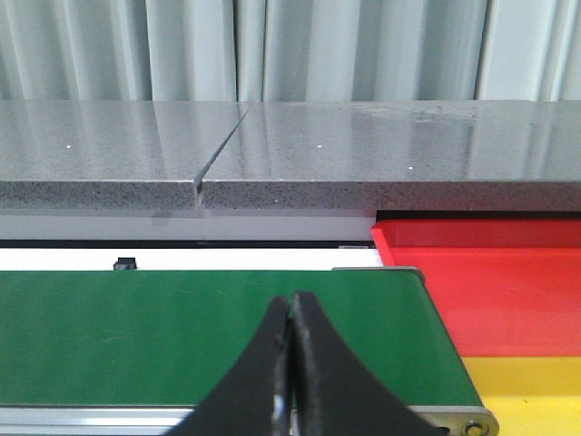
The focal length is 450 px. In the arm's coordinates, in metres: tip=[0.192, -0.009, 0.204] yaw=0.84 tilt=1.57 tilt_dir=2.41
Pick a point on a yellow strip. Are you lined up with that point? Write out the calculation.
Yellow strip: at (531, 394)
Going straight down, the gripper lands: below the image
Error right in the image ≈ 0.175 m
Error up in the image ≈ 0.176 m
Image right, in the arm's axes = (cos(yaw), sin(yaw)) = (cos(0.84), sin(0.84)) = (0.667, 0.745)
Image up, in the arm's axes = (-sin(yaw), cos(yaw)) = (-0.745, 0.667)
Move = error right × image right + error up × image up = 0.175 × (0.667, 0.745) + 0.176 × (-0.745, 0.667) = (-0.014, 0.248) m
New position = tip + move = (0.192, -0.009) + (-0.014, 0.248) = (0.178, 0.239) m
Distance to move = √((-0.014)² + 0.248²) = 0.248 m
Lined up (within 0.02 m)? 0.248 ≥ 0.02, so no
